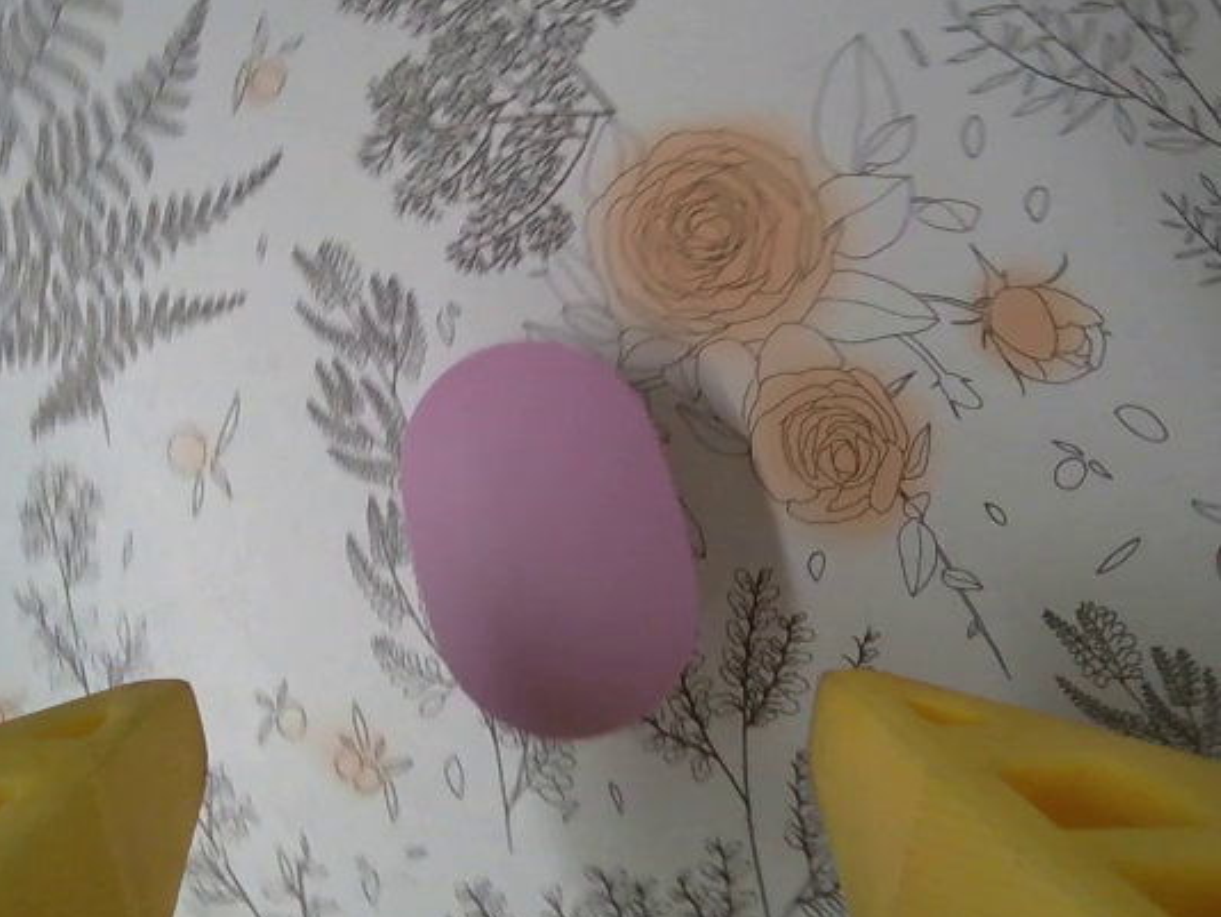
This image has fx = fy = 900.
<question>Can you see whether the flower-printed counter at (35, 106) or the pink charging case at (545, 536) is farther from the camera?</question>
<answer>flower-printed counter</answer>
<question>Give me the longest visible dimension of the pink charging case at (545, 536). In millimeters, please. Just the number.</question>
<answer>58</answer>
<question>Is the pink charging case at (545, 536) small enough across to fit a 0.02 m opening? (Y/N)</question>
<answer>N.</answer>
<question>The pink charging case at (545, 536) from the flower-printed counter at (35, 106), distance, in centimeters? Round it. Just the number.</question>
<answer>14</answer>
